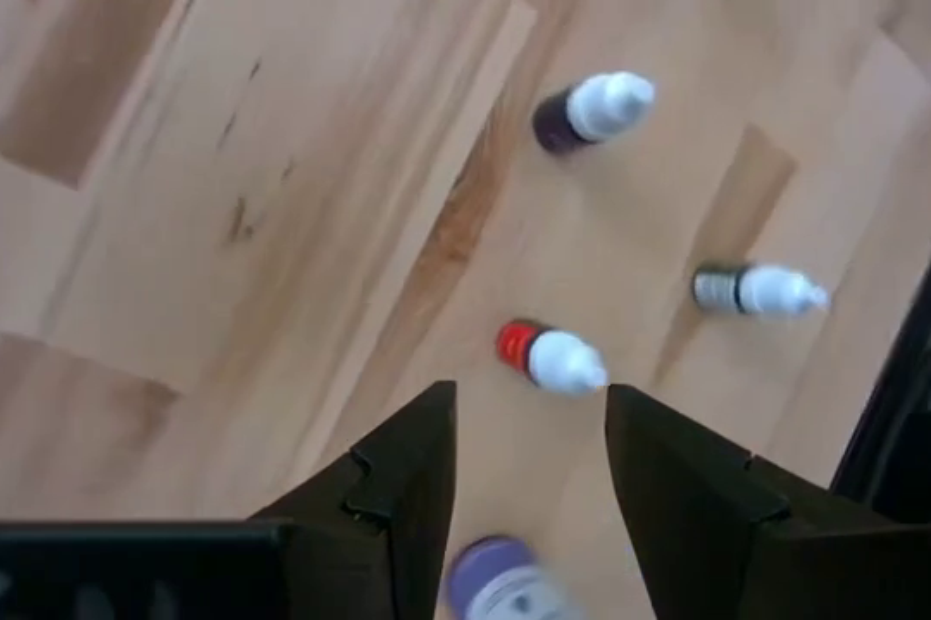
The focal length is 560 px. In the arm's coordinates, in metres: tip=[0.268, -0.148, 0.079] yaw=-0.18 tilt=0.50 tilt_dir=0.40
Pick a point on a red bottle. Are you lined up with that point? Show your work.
Red bottle: at (547, 355)
Where the gripper would land: (423, 356)
Gap right in the picture ~ 0.027 m
Gap up in the picture ~ 0.003 m
Picture right, in the arm's axes = (cos(yaw), sin(yaw)) = (cos(-0.18), sin(-0.18)) = (0.984, -0.179)
Picture up, in the arm's axes = (-sin(yaw), cos(yaw)) = (0.179, 0.984)
Move = gap right * picture right + gap up * picture up = 0.027 * (0.984, -0.179) + 0.003 * (0.179, 0.984) = (0.027, -0.002) m
Goal = tip + move = (0.268, -0.148) + (0.027, -0.002) = (0.295, -0.150) m
Length of the move = sqrt(0.027**2 + (-0.002)**2) = 0.027 m
Lined up (within 0.02 m)? 0.027 >= 0.02, so no
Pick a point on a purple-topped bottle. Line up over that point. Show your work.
Purple-topped bottle: at (504, 588)
Where the gripper would land: (423, 356)
Gap right in the picture ~ 0.020 m
Gap up in the picture ~ -0.074 m
Picture right, in the arm's axes = (cos(yaw), sin(yaw)) = (cos(-0.18), sin(-0.18)) = (0.984, -0.179)
Picture up, in the arm's axes = (-sin(yaw), cos(yaw)) = (0.179, 0.984)
Move = gap right * picture right + gap up * picture up = 0.020 * (0.984, -0.179) + (-0.074) * (0.179, 0.984) = (0.006, -0.076) m
Goal = tip + move = (0.268, -0.148) + (0.006, -0.076) = (0.274, -0.224) m
Length of the move = sqrt(0.006**2 + (-0.076)**2) = 0.076 m
Lined up to begin with (within 0.02 m)? 0.076 >= 0.02, so no
